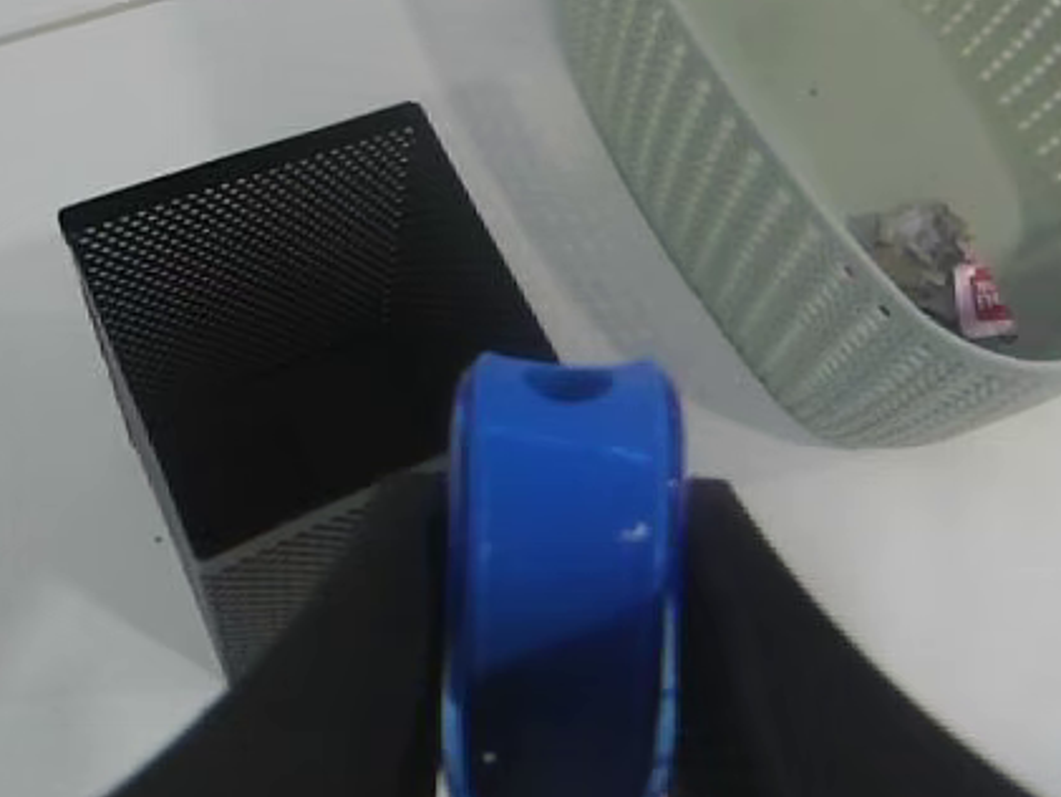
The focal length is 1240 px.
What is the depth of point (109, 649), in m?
0.29
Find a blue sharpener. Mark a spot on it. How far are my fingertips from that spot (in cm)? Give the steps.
Where the fingertips would meet: at (556, 570), depth ≈ 12.0 cm
Blue sharpener: at (558, 626), depth ≈ 9.6 cm
Ahead = object depth − fingertip depth = 9.6 − 12.0 = -2.4 cm
Right of the fingertips ≈ 0.0 cm
Down from the fingertips ≈ -0.2 cm
Straight-line distance = √(ahead² + right² + down²) = √((-2.4)² + 0.0² + (-0.2)²) = 2.4 cm
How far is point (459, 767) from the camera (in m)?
0.10
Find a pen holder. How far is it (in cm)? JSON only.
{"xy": [268, 314], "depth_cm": 29.2}
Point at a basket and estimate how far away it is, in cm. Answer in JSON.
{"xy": [936, 59], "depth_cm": 43.2}
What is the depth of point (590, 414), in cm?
10.0
